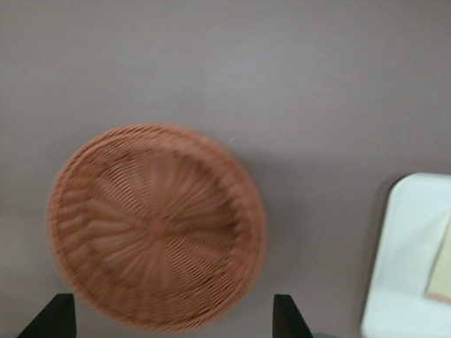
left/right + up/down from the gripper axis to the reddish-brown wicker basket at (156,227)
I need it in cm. In gripper coordinates, pointing the fingers straight at the reddish-brown wicker basket at (156,227) calls for a shift of 5.2 cm to the left and 5.4 cm down.
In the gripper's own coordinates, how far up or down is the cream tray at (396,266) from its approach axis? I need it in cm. The up/down offset of the cream tray at (396,266) from the tool axis, in the gripper's frame, is 11.0 cm down.
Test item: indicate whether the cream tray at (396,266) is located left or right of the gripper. In this image, the cream tray sits on the gripper's right.
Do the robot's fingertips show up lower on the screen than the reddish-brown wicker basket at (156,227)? Yes.
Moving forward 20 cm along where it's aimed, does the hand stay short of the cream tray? yes
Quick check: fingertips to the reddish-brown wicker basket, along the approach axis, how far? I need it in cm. For the fingertips to be even with the reddish-brown wicker basket, the arm must advance 32.2 cm.
